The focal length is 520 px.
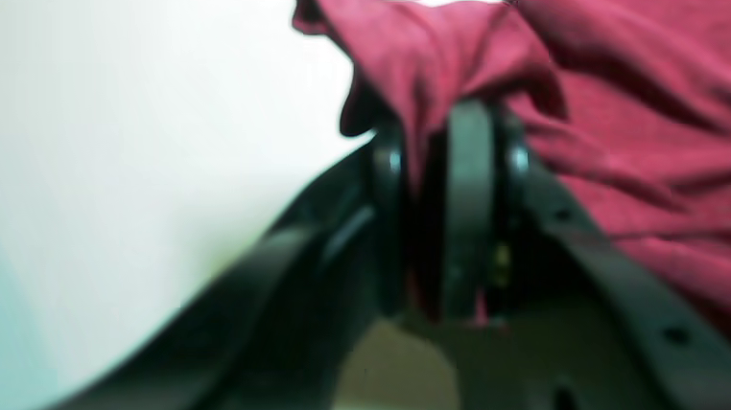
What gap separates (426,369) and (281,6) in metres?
0.16

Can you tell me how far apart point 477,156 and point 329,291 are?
36 millimetres

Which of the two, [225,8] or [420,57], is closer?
[420,57]

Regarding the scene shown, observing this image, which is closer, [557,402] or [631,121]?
[557,402]

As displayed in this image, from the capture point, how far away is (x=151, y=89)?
229 millimetres

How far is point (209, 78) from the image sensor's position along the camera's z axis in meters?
0.23

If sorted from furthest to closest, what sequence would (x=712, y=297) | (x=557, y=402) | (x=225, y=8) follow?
(x=225, y=8) → (x=712, y=297) → (x=557, y=402)

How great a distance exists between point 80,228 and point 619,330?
0.698ft

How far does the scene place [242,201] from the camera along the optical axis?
0.22m

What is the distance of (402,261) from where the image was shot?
10.5 centimetres

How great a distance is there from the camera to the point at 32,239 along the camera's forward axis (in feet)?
0.73

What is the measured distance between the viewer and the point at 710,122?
19.9 centimetres

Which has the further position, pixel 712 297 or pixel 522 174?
pixel 712 297

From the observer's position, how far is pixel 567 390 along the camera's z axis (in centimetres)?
7.7

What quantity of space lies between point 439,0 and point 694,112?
120 mm

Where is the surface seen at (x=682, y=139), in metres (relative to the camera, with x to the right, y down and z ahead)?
(0.133, -0.027, 0.202)

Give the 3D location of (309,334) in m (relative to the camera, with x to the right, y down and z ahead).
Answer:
(-0.008, 0.019, 0.078)

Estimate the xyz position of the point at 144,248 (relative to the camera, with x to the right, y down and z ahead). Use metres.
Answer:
(-0.084, 0.016, 0.218)

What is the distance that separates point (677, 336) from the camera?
61 mm

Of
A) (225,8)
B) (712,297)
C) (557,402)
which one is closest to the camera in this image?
(557,402)

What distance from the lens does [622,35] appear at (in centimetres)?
20.5

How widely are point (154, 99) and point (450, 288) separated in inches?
6.86

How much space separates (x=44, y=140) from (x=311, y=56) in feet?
0.37
